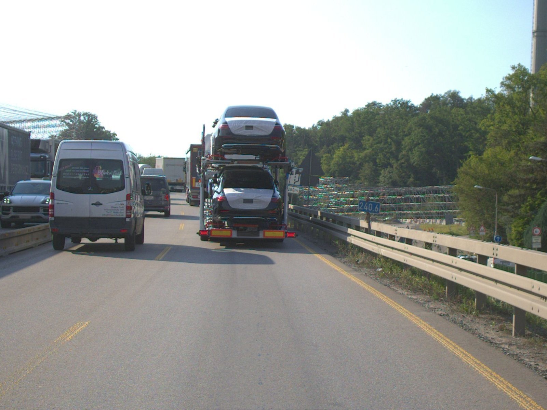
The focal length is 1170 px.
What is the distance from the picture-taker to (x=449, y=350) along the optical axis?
36.3 feet

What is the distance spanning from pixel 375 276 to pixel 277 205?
31.1 ft

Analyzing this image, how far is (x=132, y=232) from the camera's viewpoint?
86.9 feet

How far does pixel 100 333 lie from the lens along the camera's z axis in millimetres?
12144

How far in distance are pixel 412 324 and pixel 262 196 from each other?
55.5 ft

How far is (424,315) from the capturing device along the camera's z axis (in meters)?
14.0

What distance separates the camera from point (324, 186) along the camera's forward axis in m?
54.3

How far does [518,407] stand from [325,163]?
38348 millimetres

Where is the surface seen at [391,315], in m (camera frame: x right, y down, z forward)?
(1.42, 1.32, 14.03)

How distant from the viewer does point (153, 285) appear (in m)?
17.8

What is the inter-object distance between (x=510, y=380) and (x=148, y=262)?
14.7m

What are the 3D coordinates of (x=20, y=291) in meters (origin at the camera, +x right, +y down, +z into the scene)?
(-3.62, 1.23, 16.79)

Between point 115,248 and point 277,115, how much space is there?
550 cm

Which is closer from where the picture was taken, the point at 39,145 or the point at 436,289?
the point at 436,289

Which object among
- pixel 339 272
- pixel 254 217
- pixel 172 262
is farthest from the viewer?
pixel 254 217

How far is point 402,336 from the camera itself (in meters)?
12.0

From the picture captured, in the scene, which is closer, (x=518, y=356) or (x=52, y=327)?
(x=518, y=356)

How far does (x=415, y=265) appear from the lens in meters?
20.5

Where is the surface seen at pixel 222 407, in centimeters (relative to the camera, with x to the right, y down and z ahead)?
(-36, 143, 833)

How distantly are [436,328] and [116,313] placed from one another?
3861mm

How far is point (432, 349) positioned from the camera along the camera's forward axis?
36.6 ft

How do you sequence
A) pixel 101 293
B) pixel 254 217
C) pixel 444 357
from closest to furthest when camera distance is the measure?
pixel 444 357
pixel 101 293
pixel 254 217

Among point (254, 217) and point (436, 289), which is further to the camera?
point (254, 217)
